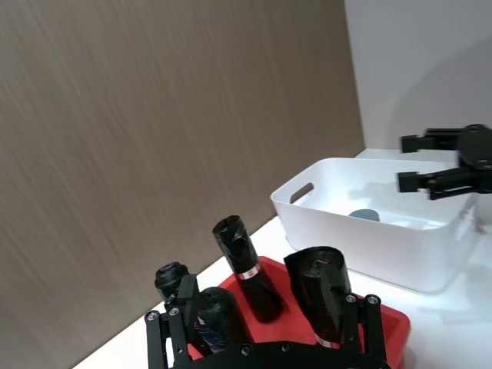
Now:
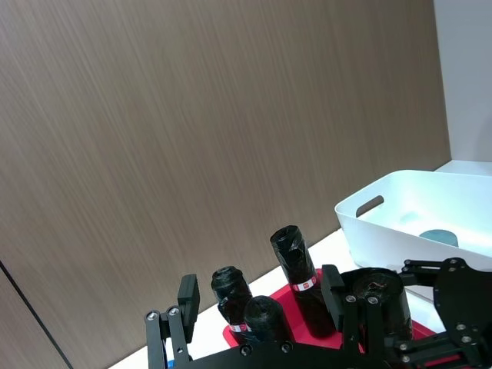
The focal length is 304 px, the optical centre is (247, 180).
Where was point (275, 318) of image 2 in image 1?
[228, 308]
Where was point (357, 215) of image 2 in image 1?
[291, 202]
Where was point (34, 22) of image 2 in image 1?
out of view
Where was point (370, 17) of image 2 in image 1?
[293, 13]
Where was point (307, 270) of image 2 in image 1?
[251, 259]
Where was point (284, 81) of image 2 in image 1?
[216, 71]
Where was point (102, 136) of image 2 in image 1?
[10, 129]
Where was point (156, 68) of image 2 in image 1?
[74, 51]
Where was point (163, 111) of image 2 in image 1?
[85, 101]
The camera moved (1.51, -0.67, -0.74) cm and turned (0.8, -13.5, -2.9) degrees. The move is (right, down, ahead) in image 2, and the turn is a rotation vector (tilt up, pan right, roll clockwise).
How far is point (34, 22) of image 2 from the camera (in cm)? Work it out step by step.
In image 1: out of view, so can't triangulate
Depth ≈ 41.1 cm
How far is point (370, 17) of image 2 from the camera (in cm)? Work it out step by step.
In image 1: (293, 13)
Lens distortion: small
Without the rotation = (293, 13) rotated by (-0.8, 13.5, 2.9) degrees = (379, 12)
Parallax in x = 379 - 370 = 9 px, too small to triangulate
Depth ≈ 65.5 cm
